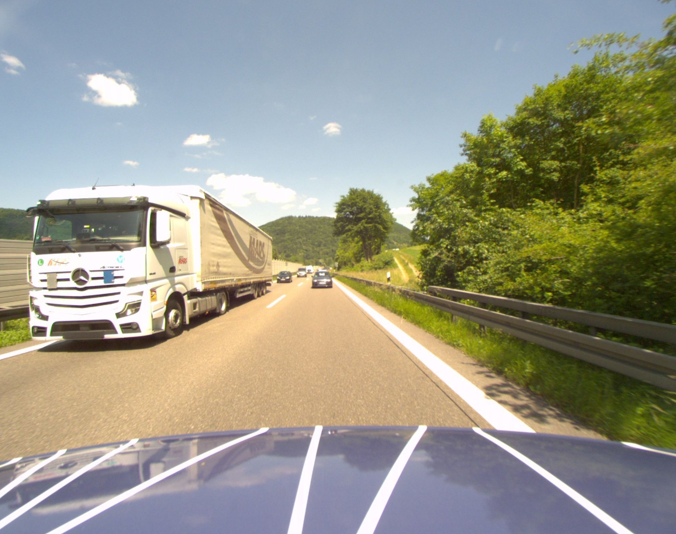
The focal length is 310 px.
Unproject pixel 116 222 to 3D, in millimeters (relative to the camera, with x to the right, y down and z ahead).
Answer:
(-5679, -1122, 7511)

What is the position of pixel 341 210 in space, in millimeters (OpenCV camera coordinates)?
(344, -10244, 56120)

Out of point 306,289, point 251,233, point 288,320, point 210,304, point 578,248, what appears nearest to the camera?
point 578,248

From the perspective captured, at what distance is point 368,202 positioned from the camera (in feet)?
182

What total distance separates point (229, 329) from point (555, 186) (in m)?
14.9

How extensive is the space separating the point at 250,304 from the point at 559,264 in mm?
12668

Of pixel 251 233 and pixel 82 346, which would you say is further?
pixel 251 233

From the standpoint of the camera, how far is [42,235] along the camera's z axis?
6.12 m

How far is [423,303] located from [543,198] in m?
9.20

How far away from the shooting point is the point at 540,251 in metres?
6.80

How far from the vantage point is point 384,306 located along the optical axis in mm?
12153

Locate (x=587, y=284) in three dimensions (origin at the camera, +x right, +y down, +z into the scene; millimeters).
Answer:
(3798, 268, 4978)

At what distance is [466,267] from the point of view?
987 centimetres

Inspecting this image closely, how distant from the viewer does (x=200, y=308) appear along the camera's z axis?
8674 millimetres

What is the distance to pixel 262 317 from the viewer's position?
1091 cm

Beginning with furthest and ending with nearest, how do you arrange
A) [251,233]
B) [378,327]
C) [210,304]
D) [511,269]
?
[251,233]
[210,304]
[378,327]
[511,269]

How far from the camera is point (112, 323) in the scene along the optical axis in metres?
5.82

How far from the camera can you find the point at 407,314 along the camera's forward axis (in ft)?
30.1

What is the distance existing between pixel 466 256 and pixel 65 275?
9.89 metres

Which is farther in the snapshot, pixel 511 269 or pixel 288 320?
pixel 288 320

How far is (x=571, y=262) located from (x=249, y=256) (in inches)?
493

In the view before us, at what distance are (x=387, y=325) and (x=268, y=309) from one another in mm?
6117
